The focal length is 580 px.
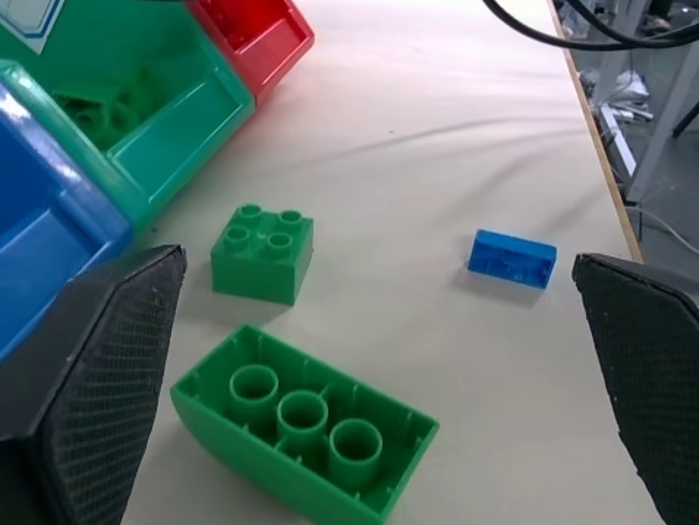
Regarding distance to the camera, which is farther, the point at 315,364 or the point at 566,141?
the point at 566,141

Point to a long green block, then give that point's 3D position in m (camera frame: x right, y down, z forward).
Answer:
[307,428], at (-0.011, 0.044, 0.155)

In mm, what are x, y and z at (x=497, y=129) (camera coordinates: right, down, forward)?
(89, -80, 346)

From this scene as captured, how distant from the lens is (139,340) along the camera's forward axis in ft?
0.26

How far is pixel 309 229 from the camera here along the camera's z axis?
224mm

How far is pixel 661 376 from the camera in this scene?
0.08 metres

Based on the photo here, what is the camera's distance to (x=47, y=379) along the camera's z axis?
61mm

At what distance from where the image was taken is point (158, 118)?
0.23 metres

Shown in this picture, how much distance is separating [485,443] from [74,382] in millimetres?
130

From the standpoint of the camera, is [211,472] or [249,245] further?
[249,245]

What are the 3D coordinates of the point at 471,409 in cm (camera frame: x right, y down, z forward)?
(3.6, 4.4, 17.6)

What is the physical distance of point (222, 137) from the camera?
0.26 m

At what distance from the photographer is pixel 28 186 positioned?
18.4cm

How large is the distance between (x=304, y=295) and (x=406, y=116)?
17.8 centimetres

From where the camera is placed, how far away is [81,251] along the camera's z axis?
17.4cm

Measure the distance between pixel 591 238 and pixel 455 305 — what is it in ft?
0.28

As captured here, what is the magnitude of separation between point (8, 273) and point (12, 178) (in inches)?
1.87

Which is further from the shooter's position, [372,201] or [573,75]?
[573,75]

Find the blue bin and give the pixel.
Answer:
[2, 194]
